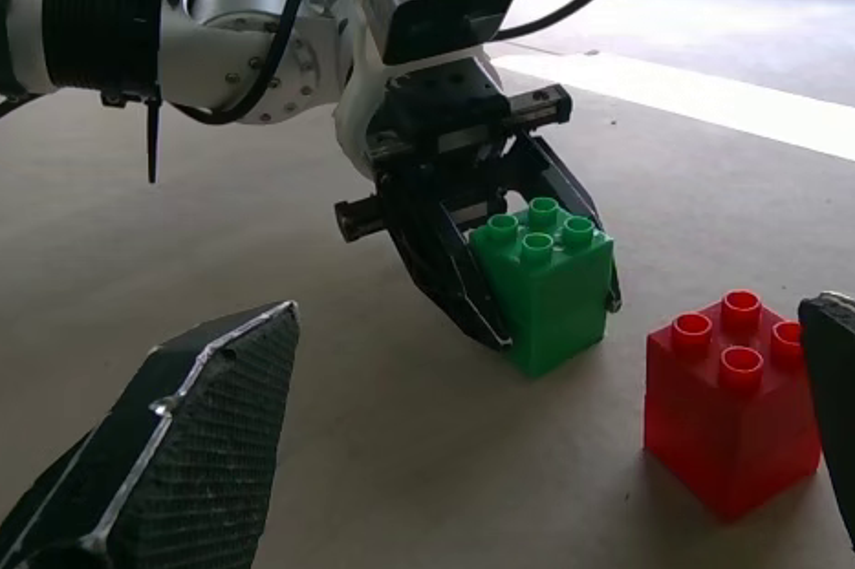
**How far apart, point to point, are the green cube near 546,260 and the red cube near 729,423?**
It's about 72 millimetres.

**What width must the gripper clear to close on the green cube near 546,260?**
Around 36 millimetres across.

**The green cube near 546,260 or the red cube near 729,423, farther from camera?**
The green cube lies farther out.

